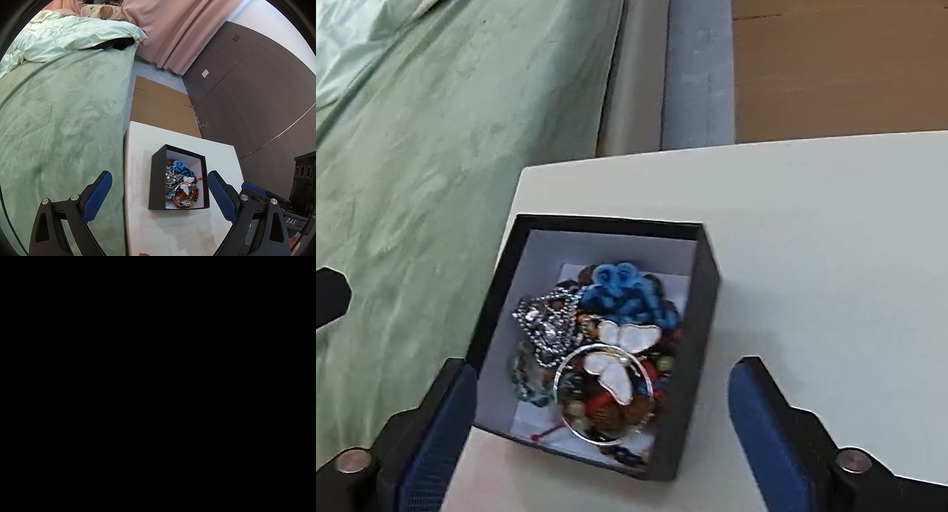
Prompt: What is the distance between the point at column 461, row 390 and the cream table at column 941, row 301, measured point to point? Use centimetres. Return JSON.
Response: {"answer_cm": 23.0}

Prompt: Which of the black open box at column 701, row 301 and the green bed at column 408, row 148 is at the front, depth-wise? Return JSON.
Response: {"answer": "black open box"}

Prompt: Which is the more distant of the point at column 609, row 21 and the point at column 835, row 216? Return JSON.
Response: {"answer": "point at column 609, row 21"}

Prompt: What's the 3D distance the green bed at column 408, row 148 to the black open box at column 701, row 301? Use centimetres. Return JSON.
Response: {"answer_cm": 35.2}

Prompt: Let me check the distance from the point at column 775, row 310 to the point at column 654, row 505. Use centimetres. Return JSON.
Response: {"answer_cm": 11.8}

